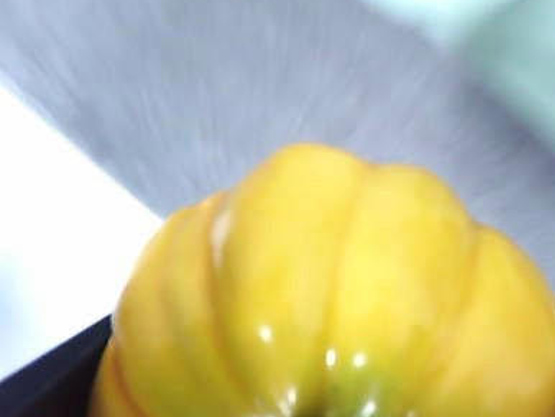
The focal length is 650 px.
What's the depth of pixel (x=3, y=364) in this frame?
35.8 centimeters.
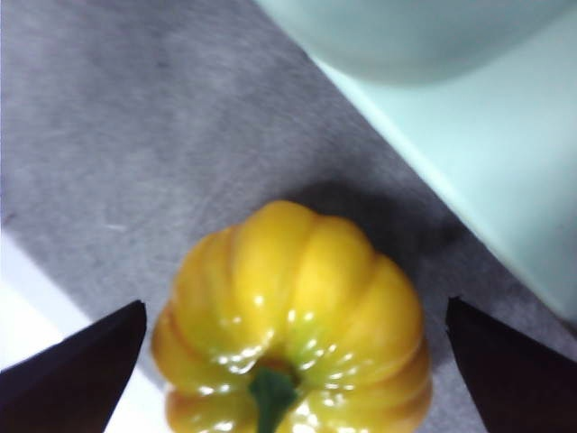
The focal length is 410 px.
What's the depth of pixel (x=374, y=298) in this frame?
10.0 centimeters.
